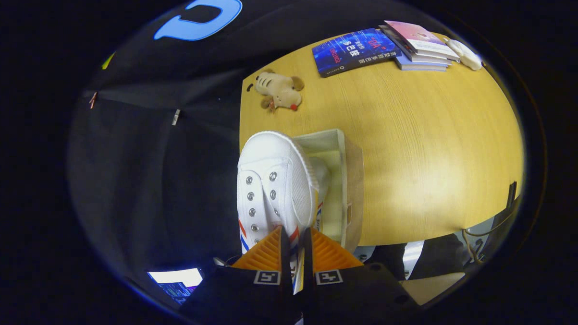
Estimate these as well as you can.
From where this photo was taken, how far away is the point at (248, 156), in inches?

Around 6.5 inches.

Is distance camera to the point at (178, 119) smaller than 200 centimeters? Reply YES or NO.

YES.

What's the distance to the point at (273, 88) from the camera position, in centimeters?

Around 45.2 centimeters.

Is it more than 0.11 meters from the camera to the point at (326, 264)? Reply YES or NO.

NO.

